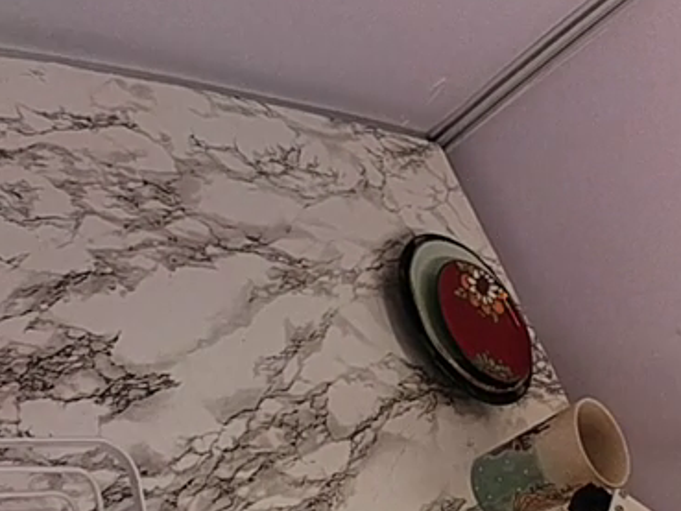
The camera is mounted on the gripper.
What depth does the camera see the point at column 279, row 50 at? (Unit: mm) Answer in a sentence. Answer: The distance from the camera to the point at column 279, row 50 is 684 mm.
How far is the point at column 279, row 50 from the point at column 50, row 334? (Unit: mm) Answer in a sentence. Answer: The distance from the point at column 279, row 50 to the point at column 50, row 334 is 421 mm.
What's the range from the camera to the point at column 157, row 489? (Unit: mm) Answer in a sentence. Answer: The depth of the point at column 157, row 489 is 392 mm.
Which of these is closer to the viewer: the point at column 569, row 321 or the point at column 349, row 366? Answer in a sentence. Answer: From the camera's viewpoint, the closer of the point at column 569, row 321 and the point at column 349, row 366 is the point at column 349, row 366.
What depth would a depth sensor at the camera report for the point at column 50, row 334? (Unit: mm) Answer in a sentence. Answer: Along the camera's viewing axis, the point at column 50, row 334 is 403 mm out.
